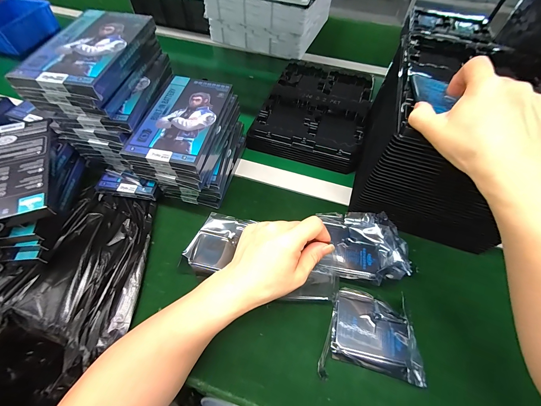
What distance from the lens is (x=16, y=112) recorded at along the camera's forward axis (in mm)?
426

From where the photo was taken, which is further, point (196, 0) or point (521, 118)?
point (196, 0)

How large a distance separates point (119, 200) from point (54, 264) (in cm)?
12.3

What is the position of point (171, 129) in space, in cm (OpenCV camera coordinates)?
(-12.8, -9.5, 31.5)

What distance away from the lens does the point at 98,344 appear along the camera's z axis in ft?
0.952

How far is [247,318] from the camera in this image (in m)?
0.313

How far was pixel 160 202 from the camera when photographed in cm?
40.5

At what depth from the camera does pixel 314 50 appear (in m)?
0.702

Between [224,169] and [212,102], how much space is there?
0.101 meters

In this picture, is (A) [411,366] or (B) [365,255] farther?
(B) [365,255]

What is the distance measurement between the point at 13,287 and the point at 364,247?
478 mm

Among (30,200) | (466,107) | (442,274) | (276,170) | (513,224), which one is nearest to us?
(513,224)

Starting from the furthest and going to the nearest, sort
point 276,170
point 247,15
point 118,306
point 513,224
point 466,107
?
point 247,15 > point 276,170 > point 118,306 > point 466,107 > point 513,224

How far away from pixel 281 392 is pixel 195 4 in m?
0.966

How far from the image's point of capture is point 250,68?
76.9 centimetres

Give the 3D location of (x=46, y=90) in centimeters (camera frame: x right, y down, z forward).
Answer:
(-24.2, -12.2, 26.2)

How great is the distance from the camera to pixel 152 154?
292 millimetres

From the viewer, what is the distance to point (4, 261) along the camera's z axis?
0.299m

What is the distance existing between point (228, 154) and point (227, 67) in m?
0.537

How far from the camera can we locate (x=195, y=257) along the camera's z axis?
320mm

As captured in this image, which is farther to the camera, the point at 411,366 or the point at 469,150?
the point at 411,366

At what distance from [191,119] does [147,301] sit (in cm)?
25.1

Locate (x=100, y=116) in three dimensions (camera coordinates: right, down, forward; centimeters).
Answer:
(-21.1, -10.7, 30.0)
